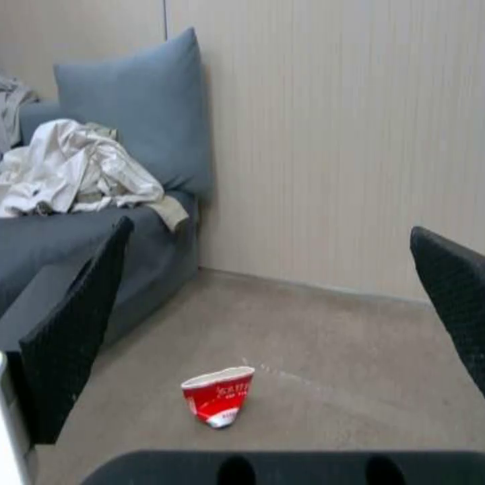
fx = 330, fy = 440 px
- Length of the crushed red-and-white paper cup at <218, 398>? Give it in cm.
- 13.1 cm.
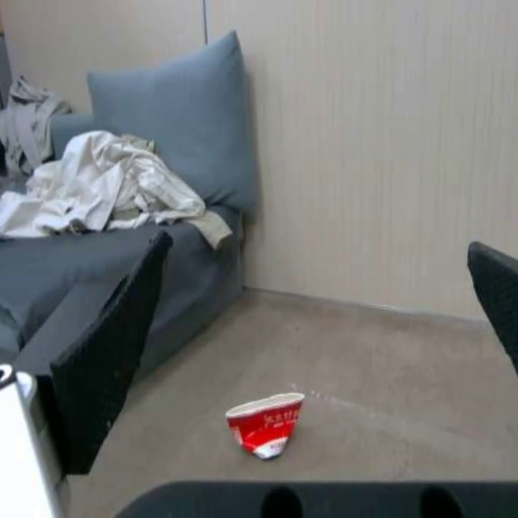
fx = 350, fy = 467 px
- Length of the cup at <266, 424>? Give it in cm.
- 13.0 cm.
